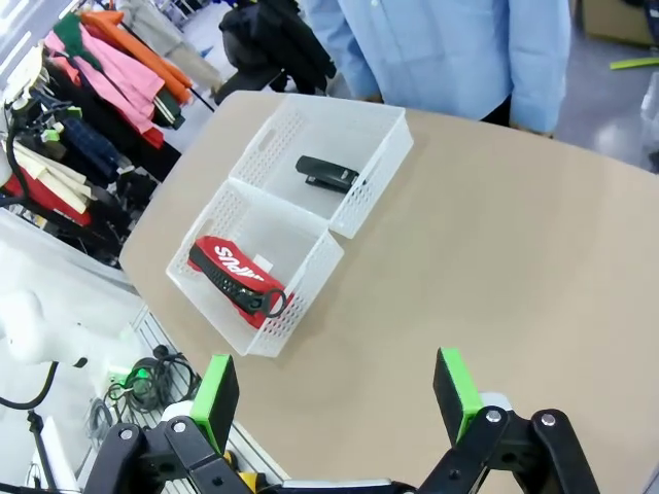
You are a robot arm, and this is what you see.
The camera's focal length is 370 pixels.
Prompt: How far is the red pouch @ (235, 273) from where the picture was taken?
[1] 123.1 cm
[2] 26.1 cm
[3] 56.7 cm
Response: 3

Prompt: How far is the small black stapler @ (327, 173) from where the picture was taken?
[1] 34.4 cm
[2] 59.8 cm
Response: 2

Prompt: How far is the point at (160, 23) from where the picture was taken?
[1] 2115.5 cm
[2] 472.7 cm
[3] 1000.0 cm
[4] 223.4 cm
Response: 4

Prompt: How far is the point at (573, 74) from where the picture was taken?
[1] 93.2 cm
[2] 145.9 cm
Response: 2

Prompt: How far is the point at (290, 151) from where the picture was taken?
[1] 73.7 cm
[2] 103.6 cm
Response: 1

